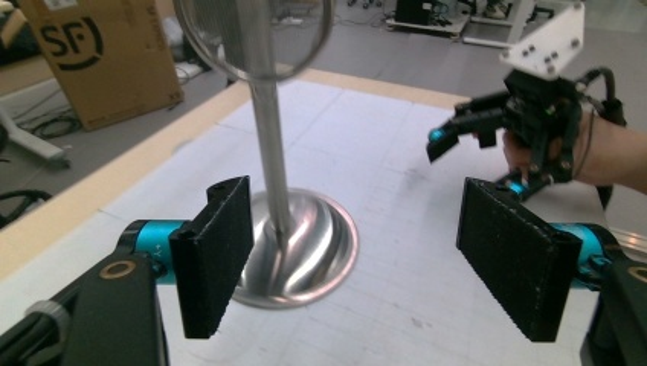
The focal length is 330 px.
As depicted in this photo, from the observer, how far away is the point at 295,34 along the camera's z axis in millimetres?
205

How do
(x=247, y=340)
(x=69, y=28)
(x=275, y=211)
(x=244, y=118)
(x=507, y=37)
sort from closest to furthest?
1. (x=247, y=340)
2. (x=275, y=211)
3. (x=244, y=118)
4. (x=69, y=28)
5. (x=507, y=37)

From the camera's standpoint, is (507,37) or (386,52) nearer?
(386,52)

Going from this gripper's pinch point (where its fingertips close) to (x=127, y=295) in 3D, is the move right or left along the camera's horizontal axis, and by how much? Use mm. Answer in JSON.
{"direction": "left", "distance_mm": 44}

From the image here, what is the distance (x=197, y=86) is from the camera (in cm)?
208.7

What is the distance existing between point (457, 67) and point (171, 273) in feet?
8.82

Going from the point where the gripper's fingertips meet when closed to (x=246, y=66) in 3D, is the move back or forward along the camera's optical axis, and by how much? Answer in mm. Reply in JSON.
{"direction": "forward", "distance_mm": 97}

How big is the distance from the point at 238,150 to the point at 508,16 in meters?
3.96

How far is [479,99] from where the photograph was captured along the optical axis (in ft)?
1.17

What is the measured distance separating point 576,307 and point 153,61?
1.95 meters

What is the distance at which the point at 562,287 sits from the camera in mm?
68

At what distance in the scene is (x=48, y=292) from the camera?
0.28 m

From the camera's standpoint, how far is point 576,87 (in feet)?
0.92

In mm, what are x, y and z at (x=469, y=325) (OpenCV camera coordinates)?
(116, 114, 263)

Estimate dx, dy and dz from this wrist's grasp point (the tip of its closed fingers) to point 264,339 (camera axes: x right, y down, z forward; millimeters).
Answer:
(-55, 112, 138)

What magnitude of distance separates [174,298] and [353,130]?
1.061 ft

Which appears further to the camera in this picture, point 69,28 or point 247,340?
point 69,28

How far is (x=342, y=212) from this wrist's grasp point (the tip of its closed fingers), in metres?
0.24

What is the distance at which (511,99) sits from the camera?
13.13 inches

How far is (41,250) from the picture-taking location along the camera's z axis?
32.4 cm

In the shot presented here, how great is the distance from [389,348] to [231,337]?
0.397 feet

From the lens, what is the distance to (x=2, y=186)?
131.7cm

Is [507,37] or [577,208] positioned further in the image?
[507,37]

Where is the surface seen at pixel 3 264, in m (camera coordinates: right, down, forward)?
(-0.302, 0.077, 0.311)

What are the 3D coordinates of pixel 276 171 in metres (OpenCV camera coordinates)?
(-0.038, -0.009, 0.269)

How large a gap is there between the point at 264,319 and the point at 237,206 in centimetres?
20.0

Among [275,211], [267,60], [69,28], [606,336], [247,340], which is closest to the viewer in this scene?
[606,336]
